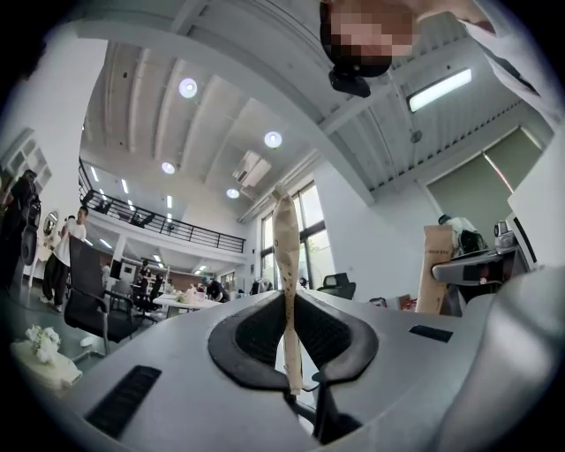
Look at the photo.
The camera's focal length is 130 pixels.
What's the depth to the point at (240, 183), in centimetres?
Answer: 476.6 cm
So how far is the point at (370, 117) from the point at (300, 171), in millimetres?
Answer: 3148 mm
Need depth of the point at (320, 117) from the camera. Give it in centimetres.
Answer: 133.5 cm
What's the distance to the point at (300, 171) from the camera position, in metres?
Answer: 4.315 m
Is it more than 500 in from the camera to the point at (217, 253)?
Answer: Nope
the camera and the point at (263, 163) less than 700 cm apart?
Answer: Yep
